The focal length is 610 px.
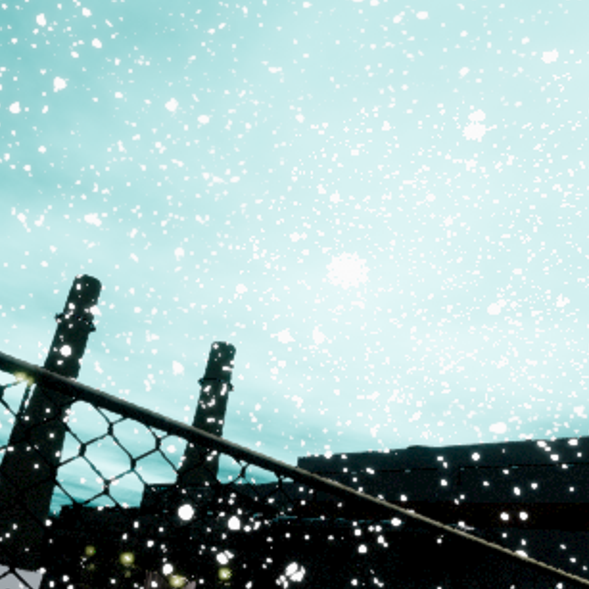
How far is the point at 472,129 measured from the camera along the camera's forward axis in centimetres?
334

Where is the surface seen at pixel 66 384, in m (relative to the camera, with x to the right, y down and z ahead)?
(-0.56, 0.22, 1.40)

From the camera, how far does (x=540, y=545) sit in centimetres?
2468

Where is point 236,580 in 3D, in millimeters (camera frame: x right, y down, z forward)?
(-3538, 16559, 34250)

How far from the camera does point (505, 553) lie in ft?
8.21

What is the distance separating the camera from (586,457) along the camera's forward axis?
81.4ft

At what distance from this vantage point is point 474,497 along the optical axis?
27313 mm

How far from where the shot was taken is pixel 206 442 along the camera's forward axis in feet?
5.42

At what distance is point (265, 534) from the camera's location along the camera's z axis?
3429 centimetres

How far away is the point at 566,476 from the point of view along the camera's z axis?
82.7 ft

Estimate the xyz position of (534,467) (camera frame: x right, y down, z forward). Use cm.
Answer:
(918, 705, 2624)

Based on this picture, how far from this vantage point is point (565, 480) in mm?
25198
